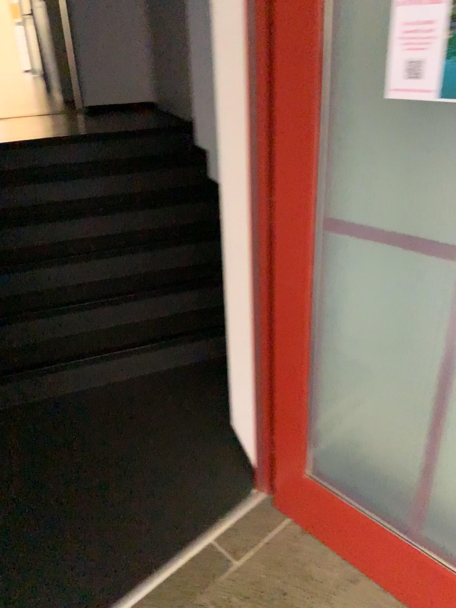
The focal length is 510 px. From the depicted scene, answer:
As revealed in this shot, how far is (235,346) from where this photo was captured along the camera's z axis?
6.64ft

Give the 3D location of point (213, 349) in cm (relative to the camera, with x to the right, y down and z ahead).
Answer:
(-7, 27, 270)

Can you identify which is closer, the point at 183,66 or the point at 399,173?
the point at 399,173

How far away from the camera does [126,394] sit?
2.50m

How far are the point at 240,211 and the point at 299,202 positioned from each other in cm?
40

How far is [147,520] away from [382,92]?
158 centimetres

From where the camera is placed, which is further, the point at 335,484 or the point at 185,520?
the point at 185,520

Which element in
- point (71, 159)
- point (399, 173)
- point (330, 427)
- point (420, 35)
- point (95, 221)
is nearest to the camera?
point (420, 35)

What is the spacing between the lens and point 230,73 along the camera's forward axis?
59.1 inches

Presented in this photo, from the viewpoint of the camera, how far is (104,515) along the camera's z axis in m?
1.85

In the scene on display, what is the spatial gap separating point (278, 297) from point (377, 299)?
0.32 m

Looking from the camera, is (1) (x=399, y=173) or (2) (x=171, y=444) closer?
(1) (x=399, y=173)

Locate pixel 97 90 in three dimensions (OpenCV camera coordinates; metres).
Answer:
(-1.11, -1.77, 4.35)

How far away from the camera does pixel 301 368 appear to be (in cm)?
154

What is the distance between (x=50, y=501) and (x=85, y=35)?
3706 millimetres

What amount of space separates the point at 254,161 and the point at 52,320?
65.0 inches

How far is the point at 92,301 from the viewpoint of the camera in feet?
9.03

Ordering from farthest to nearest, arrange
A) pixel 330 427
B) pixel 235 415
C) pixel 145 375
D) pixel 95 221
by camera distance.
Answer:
pixel 95 221 → pixel 145 375 → pixel 235 415 → pixel 330 427

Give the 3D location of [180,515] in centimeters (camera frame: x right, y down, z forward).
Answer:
(-17, 79, 184)

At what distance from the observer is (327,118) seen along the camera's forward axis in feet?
3.97

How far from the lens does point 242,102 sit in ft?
4.80

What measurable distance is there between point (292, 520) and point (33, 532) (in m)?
0.92

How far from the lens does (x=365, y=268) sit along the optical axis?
137cm
